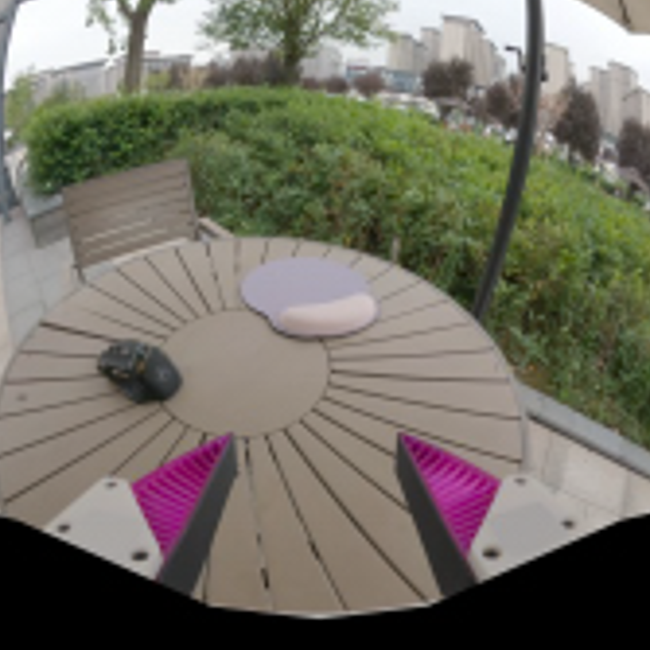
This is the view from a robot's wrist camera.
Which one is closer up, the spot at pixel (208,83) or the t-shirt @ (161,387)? No t-shirt in view
